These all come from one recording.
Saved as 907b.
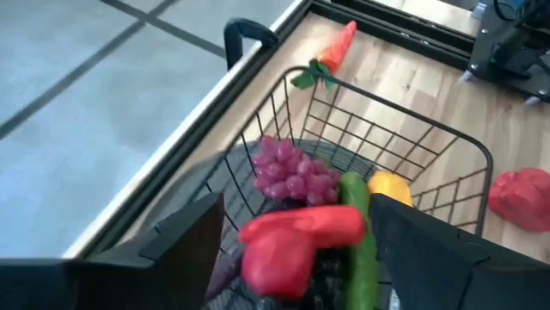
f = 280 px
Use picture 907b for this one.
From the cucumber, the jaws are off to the left as seen in the photo.
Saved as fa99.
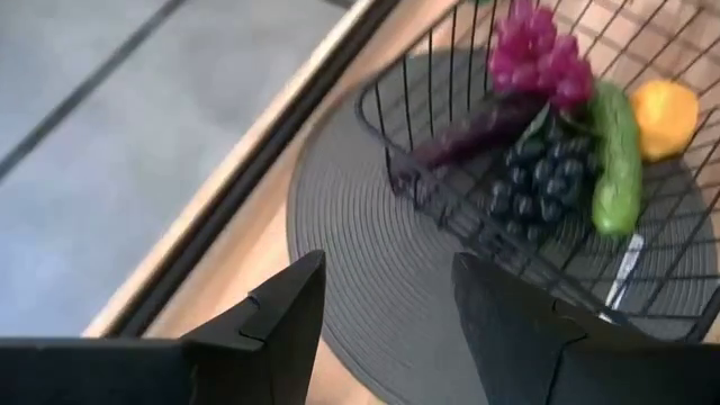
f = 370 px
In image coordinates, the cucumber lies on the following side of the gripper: right.
